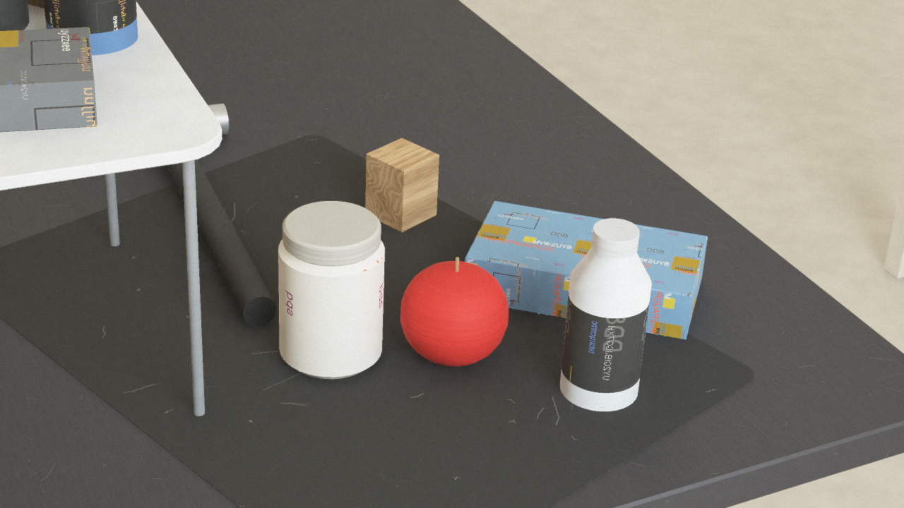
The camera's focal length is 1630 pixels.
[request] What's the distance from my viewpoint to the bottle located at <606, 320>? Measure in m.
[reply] 1.06
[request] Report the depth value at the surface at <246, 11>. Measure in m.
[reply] 1.66
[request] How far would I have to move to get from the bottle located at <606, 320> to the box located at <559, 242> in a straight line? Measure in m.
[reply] 0.16
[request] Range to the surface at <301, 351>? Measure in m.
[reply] 1.10
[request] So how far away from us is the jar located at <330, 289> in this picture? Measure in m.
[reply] 1.07
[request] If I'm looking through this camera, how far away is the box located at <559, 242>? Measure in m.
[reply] 1.21
